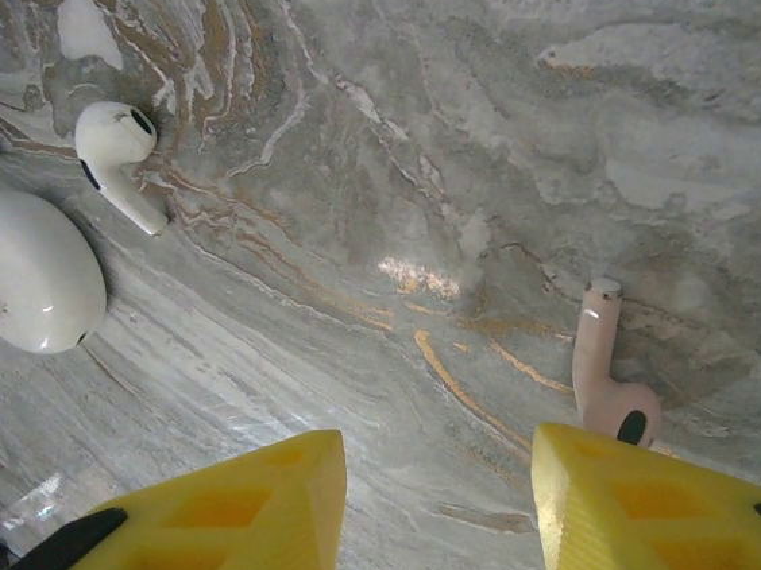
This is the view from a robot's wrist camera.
Rotate this picture by 180°. Which side is the pinkish stemmed earbud @ (602, 373) on relative to the white stemmed earbud @ (111, 155), right or left? Format: JSON -> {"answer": "left"}
Splitting the photo into two halves along a vertical line through the gripper, is the white stemmed earbud @ (111, 155) found in the left or right part? Format: JSON -> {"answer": "left"}
